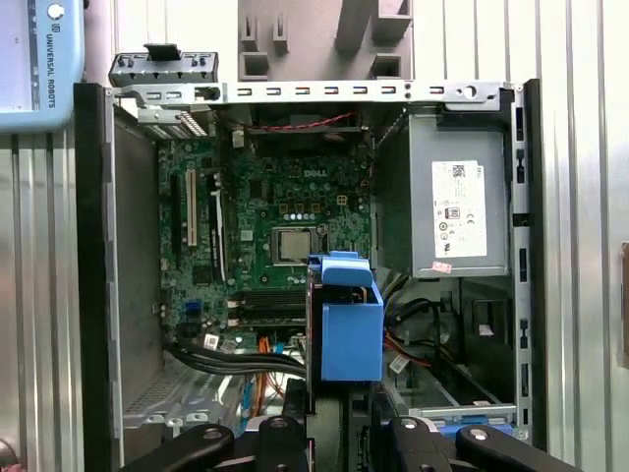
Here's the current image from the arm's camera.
Distance from camera: which is greater, the motherboard seen at (266, 217) or the grey power supply seen at (457, 206)? the motherboard
From this vantage point, how far off is the surface at (362, 334)? ~5.0 inches
The surface at (560, 294) and the surface at (282, 429): which one is nearer to the camera? the surface at (282, 429)
Could you figure out which of the surface at (564, 377) and the surface at (346, 84) is farther away? the surface at (564, 377)
How far does the surface at (4, 157) lie from the point of view of this shot? ~17.9 inches
How far is the grey power supply seen at (457, 206) away from the motherboard seen at (266, 217)? ~8.6 inches
